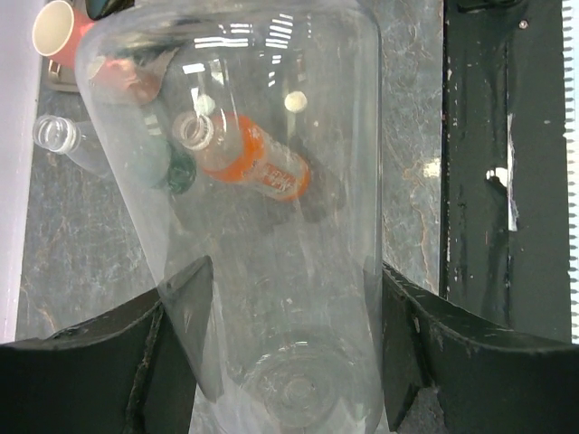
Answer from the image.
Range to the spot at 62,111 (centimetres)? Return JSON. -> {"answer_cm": 63.4}
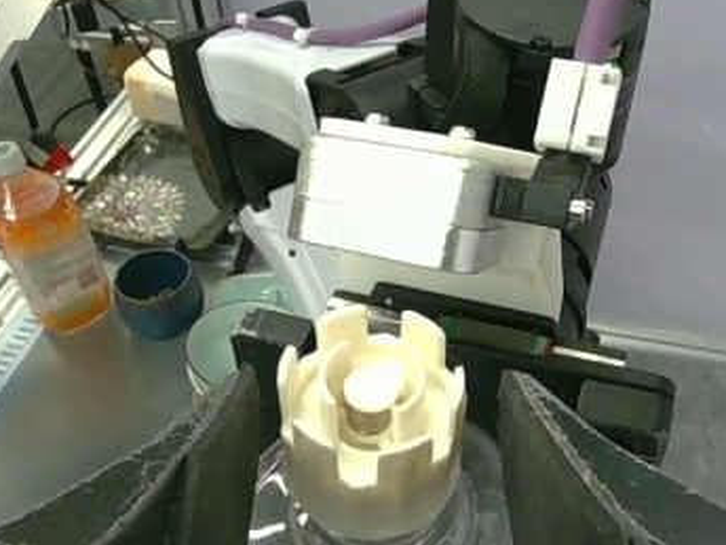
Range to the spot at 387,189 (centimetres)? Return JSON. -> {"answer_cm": 16.6}
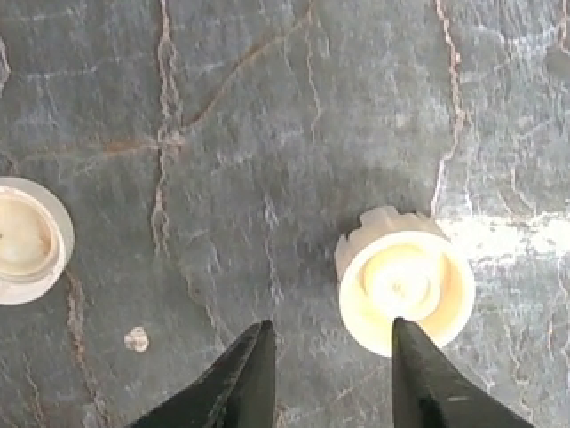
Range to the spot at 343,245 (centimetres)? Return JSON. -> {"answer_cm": 18.1}
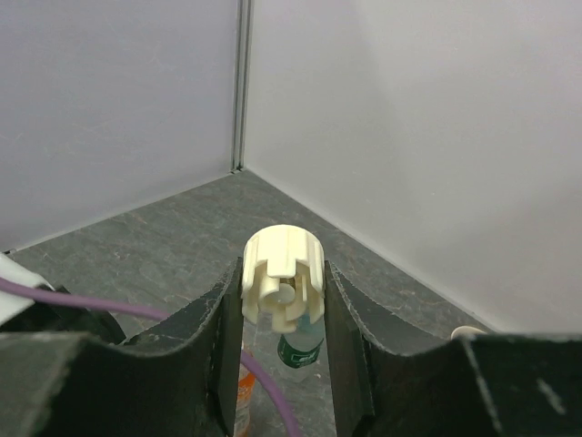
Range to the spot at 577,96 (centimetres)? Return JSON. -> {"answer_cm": 53.5}
